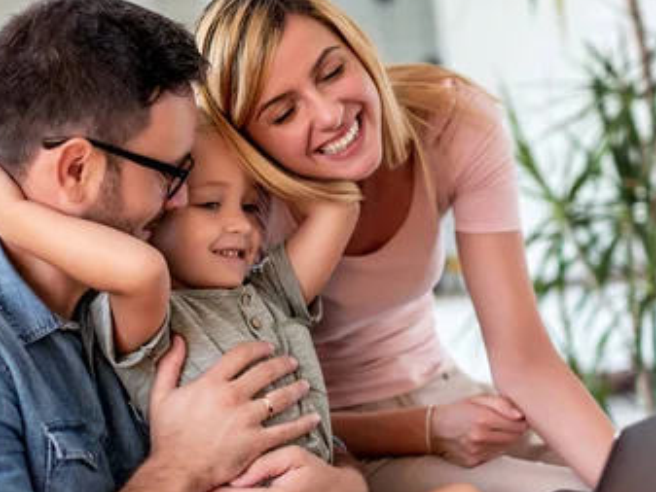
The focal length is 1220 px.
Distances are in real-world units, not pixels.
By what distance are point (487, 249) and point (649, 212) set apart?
38.0 inches

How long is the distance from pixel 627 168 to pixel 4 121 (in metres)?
1.71

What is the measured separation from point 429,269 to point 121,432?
650mm

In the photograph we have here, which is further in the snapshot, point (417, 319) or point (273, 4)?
point (417, 319)

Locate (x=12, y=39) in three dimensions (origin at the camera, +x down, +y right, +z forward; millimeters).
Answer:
(-221, -338, 1324)

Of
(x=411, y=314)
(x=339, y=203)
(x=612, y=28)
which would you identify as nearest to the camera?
(x=339, y=203)

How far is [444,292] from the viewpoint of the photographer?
193 inches

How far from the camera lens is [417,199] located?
183 cm

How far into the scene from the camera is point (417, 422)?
71.3 inches

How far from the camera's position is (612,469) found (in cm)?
110

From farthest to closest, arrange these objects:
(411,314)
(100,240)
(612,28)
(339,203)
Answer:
(612,28) → (411,314) → (339,203) → (100,240)

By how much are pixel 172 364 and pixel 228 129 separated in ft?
1.15

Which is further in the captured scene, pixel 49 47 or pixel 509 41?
pixel 509 41

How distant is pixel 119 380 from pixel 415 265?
0.59 m

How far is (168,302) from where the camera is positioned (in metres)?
1.34

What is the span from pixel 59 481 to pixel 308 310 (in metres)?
0.53

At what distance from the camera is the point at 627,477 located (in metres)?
1.14

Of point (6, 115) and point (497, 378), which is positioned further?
point (497, 378)

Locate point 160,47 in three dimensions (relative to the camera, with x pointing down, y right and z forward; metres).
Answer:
(-0.21, -0.18, 1.33)

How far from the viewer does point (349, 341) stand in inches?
74.7

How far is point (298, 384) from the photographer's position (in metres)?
1.44

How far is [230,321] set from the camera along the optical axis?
149 centimetres

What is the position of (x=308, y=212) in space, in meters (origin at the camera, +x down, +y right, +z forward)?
(-0.04, -0.03, 1.67)
